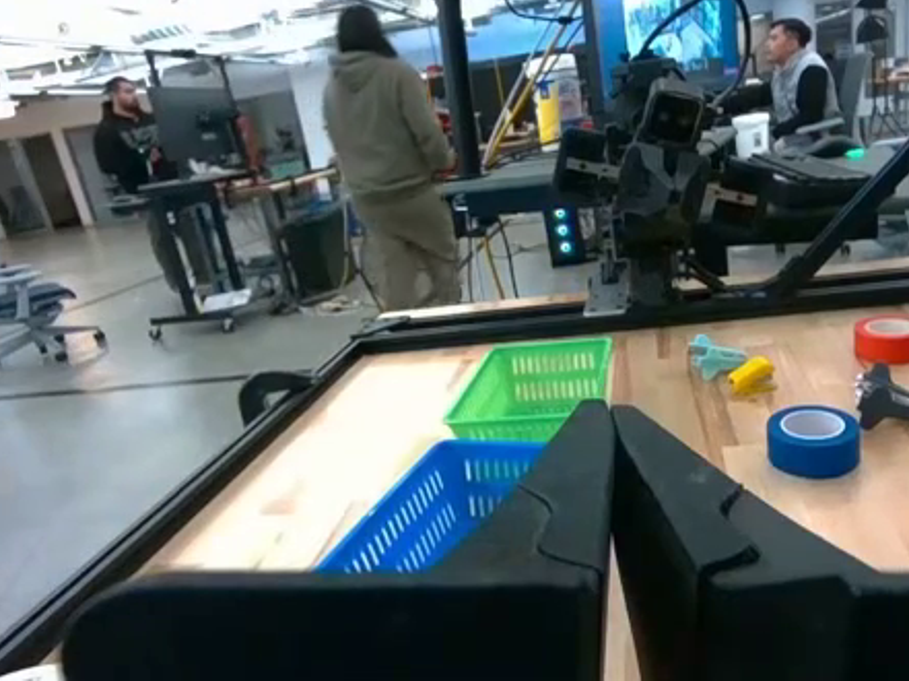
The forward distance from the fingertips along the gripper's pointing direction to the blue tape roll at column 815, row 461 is 0.217 meters.
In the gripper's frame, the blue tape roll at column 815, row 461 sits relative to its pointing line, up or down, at 0.142 meters down.
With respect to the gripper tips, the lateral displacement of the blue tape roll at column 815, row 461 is 0.134 meters to the right.
